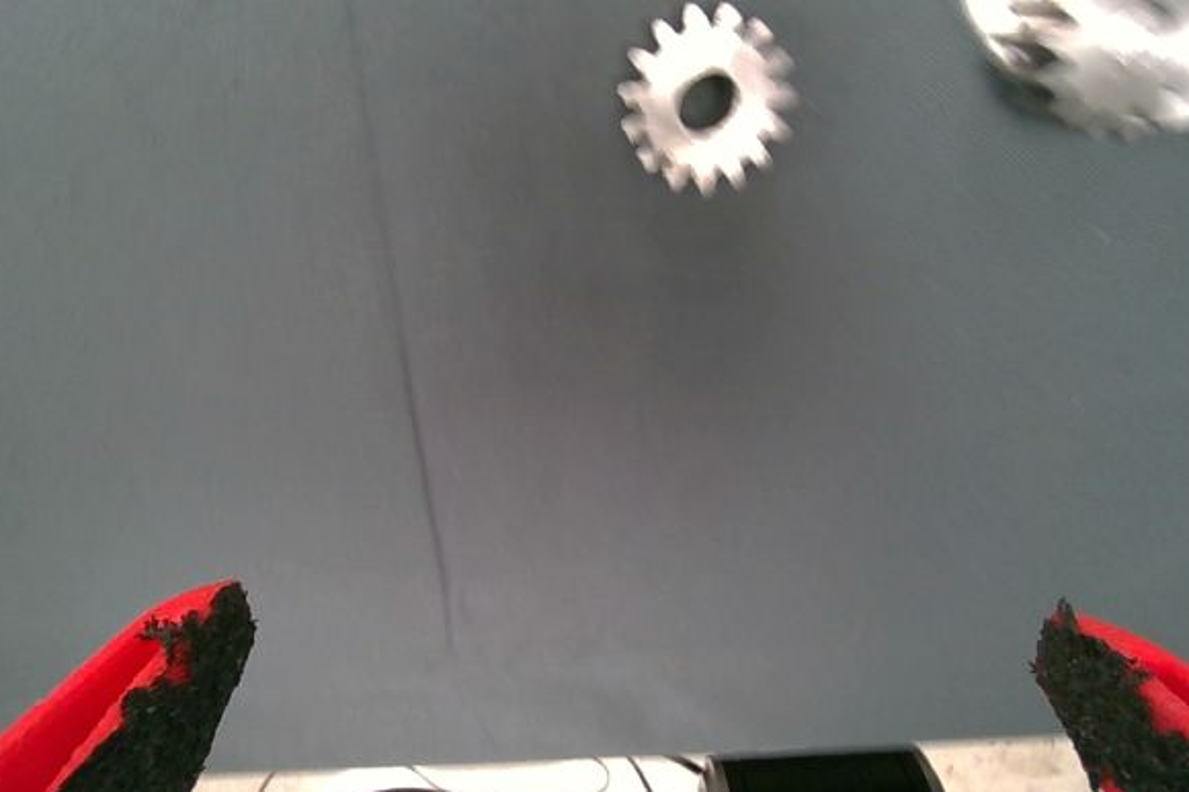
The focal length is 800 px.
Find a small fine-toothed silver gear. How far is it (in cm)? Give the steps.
Pixel: (734, 48)
Opposite edges: (707, 19), (707, 193)
Size in the image = 193 - 19 = 174 px
Physical size ≈ 4.4 cm
Depth = focal length · physical size / size in the image = 800 · 4.4 / 174 = 20.2 cm
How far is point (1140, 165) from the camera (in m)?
0.22
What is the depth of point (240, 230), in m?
0.23
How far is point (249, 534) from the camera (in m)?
0.29
